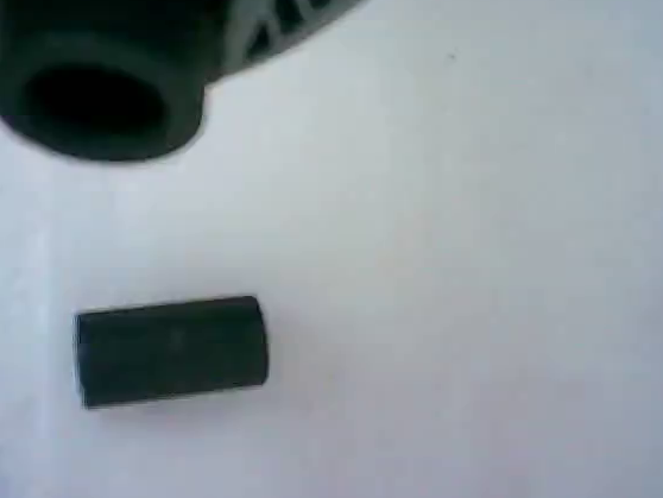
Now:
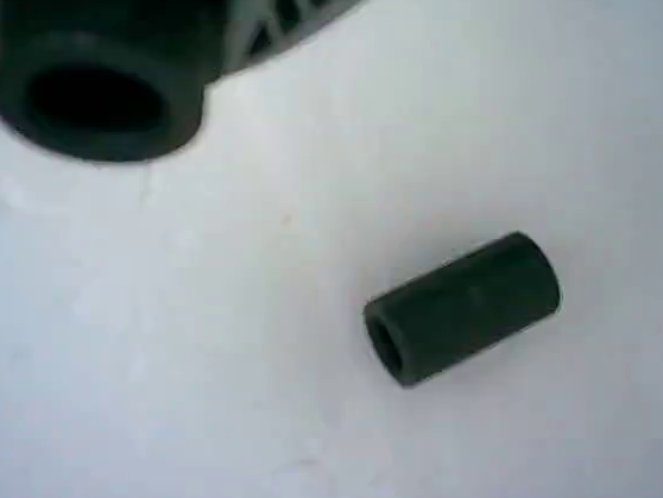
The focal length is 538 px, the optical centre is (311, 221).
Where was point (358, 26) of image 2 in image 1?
[511, 70]
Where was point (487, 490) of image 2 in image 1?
out of view
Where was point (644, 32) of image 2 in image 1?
out of view
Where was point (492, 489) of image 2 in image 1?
out of view
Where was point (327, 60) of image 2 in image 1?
[472, 91]
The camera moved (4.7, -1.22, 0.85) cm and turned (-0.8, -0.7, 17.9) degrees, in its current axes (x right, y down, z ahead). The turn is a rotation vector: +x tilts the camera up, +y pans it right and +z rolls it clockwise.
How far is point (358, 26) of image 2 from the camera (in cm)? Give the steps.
Same point in image 1: (511, 70)
Lens distortion: small
With the camera's turn undone = (511, 70) rotated by (0.8, 0.7, -17.9) degrees = (462, 6)
Shift in x = 462 − 358 = 104 px
Pixels from centre = 462 − 311 = 151 px
Depth = (focal length × move right − pixels from centre × move ahead) ÷ shift = (538 × 4.7 − 151 × 0.85) ÷ 104 = (2528.6 − 128.35) ÷ 104 = 2400.25 ÷ 104 = 23.1 cm
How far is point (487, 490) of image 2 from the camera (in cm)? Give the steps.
Same point in image 1: out of view, so can't triangulate
Depth ≈ 23.8 cm
